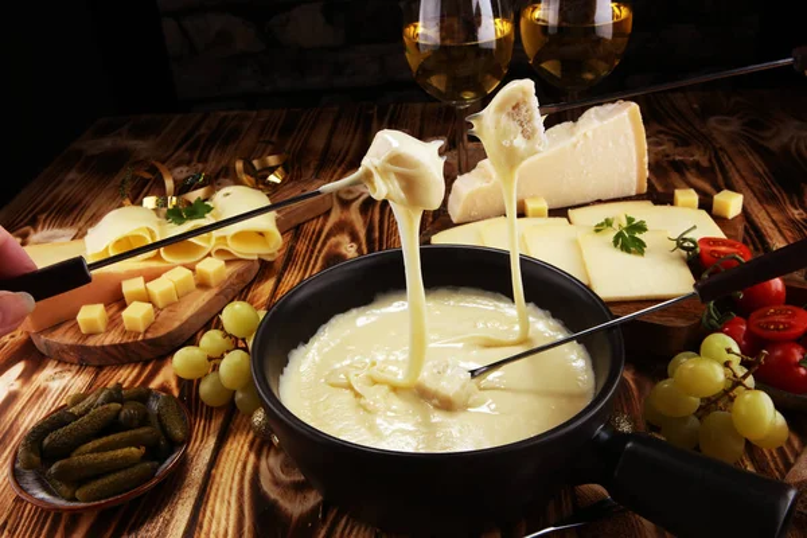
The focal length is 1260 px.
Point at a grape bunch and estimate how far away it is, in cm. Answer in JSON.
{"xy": [714, 402], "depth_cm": 74.5}
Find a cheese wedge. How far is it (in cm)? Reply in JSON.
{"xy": [566, 166], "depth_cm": 103.5}
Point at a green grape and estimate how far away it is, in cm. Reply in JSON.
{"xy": [721, 437], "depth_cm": 72.7}
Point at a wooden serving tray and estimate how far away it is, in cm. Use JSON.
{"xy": [155, 335], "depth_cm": 87.5}
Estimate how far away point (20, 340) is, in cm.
91.4
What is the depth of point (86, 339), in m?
0.881
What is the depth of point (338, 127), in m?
1.299
